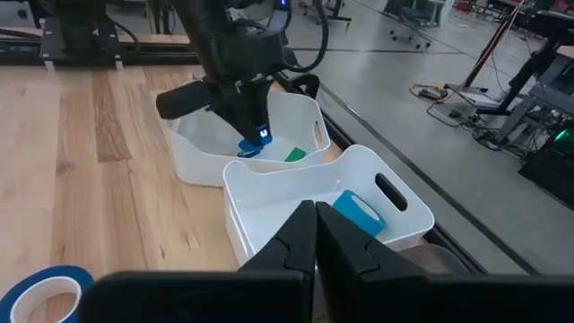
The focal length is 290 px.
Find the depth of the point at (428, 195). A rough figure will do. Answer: 2.0 meters
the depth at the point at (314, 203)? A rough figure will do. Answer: 0.1 meters
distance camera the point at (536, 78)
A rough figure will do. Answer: 2.9 meters
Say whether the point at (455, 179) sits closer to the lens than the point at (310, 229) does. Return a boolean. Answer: false
